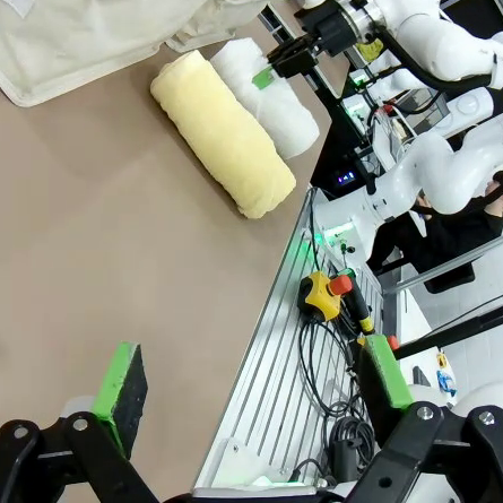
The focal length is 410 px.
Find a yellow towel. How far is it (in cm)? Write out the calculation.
Position in the image: (223, 135)
Edges: (168, 65), (278, 203)
Size in the image = √((278 − 168)² + (203 − 65)²) = 176 px
Real size ≈ 20.8 cm
Depth = focal length × real size ÷ size in the image = 410 × 20.8 ÷ 176 = 48.5 cm
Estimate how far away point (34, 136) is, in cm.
31.1
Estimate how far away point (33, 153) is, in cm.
30.4
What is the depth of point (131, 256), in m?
0.35
